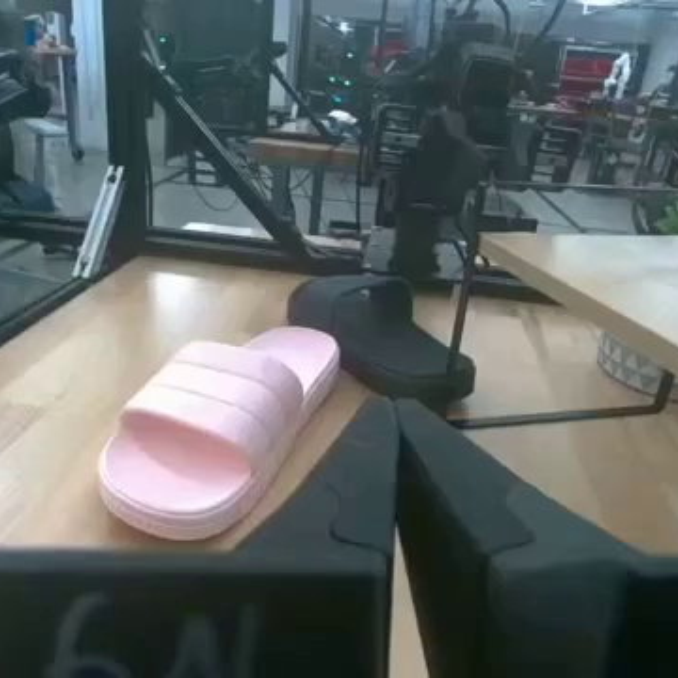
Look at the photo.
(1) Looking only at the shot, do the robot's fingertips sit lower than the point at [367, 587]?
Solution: No
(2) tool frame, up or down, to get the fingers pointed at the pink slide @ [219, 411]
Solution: down
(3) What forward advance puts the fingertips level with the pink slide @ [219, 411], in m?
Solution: 0.218
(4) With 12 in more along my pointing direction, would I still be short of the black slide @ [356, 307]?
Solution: Yes
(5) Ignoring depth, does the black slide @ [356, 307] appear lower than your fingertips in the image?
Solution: No
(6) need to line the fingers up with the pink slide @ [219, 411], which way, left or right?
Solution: left
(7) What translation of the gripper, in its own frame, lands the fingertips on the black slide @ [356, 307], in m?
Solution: 0.017 to the right / 0.109 down / 0.425 forward
